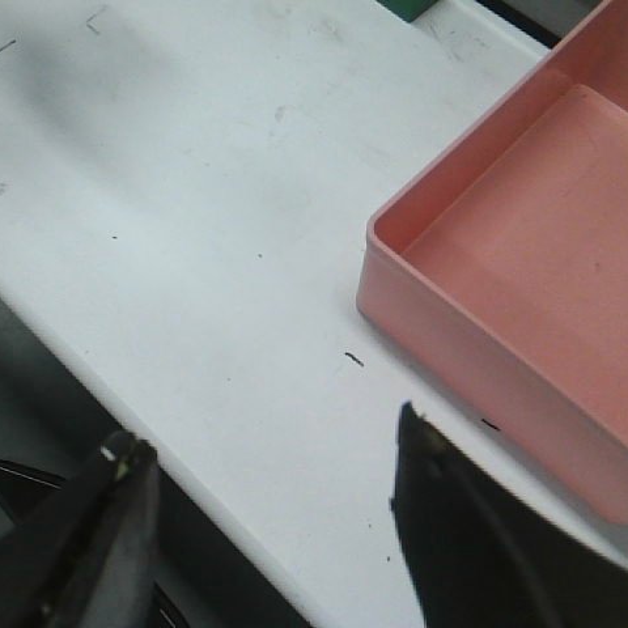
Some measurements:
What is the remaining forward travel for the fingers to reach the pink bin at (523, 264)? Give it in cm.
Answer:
35.5 centimetres
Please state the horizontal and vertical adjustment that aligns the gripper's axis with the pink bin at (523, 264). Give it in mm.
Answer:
187 millimetres to the right / 72 millimetres down
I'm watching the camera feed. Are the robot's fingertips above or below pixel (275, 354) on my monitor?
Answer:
below
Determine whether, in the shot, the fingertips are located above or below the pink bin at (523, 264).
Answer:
below
